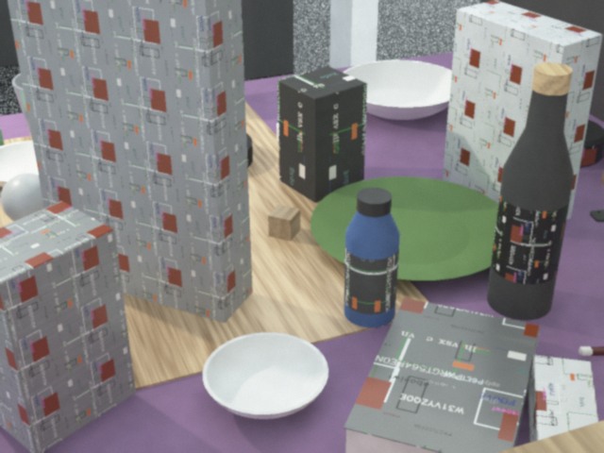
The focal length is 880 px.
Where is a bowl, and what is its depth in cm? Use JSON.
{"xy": [265, 375], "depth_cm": 73.3}
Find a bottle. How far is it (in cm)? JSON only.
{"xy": [371, 260], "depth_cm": 75.8}
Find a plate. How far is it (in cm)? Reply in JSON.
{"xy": [425, 222], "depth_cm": 94.8}
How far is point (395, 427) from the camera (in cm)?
64.2
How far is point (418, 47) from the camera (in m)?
3.450
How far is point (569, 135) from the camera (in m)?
0.898
